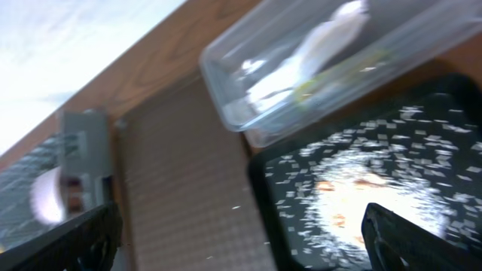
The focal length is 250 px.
Lining the jaws up with the black tray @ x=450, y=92 requires a translation of 24 cm right and 0 cm up.
Projected onto the approach axis, the distance from the fingertips to the black tray comes to 20 cm.
